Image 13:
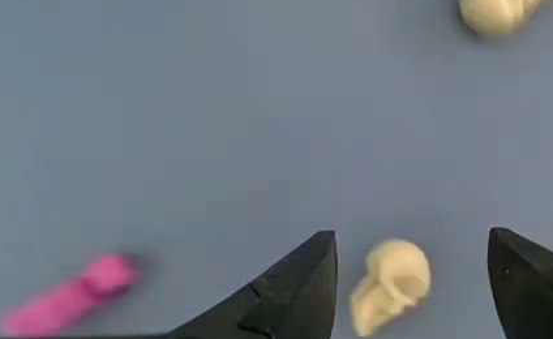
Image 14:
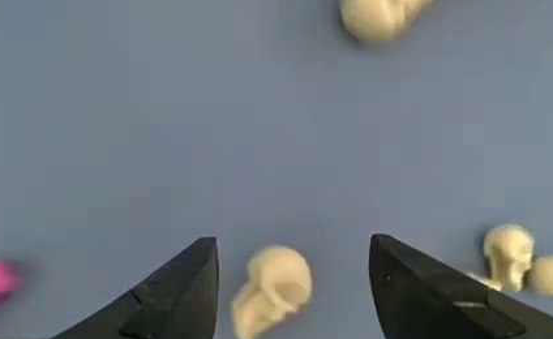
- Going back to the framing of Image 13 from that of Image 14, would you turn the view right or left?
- left
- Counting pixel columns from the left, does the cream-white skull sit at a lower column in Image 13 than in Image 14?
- no
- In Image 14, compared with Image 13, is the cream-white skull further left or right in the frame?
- left
